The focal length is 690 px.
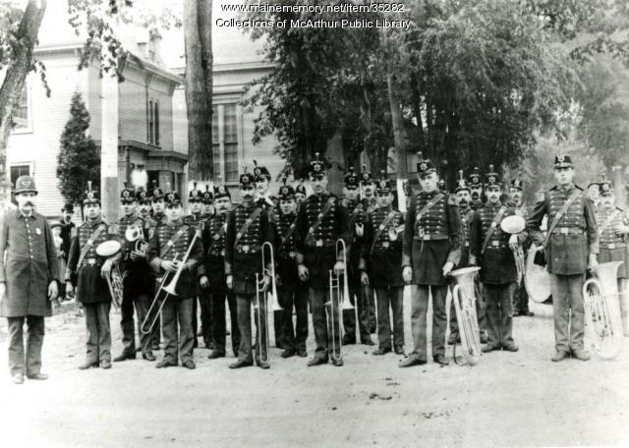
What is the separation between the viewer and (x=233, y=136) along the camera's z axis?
69.7 ft

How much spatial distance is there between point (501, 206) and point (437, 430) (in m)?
3.76

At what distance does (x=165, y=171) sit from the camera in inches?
912

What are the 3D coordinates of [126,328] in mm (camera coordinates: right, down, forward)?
(-2171, 1207, 7918)

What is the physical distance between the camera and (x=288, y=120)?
12562 millimetres

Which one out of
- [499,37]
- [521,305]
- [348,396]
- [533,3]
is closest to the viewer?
[348,396]

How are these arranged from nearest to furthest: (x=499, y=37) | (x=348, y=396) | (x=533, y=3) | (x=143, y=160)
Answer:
(x=348, y=396), (x=533, y=3), (x=499, y=37), (x=143, y=160)

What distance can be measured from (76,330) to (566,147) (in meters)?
20.8

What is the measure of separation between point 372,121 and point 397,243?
1320 cm

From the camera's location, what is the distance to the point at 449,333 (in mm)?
8750

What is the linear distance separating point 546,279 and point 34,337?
7.10 meters

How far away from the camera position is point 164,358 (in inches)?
293

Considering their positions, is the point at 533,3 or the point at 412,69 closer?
the point at 533,3

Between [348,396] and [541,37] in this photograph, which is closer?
[348,396]

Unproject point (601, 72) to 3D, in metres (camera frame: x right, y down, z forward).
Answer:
(8.41, -4.44, 20.08)

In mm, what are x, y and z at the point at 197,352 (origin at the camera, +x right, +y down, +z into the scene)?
(-1432, 1563, 8367)

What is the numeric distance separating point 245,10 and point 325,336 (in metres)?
5.43

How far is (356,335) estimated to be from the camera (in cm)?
884

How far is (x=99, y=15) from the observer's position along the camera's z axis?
31.7ft

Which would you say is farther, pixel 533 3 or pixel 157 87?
pixel 157 87

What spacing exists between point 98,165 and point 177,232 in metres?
13.1

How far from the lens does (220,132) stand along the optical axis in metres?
20.6

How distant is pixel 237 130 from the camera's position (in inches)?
805
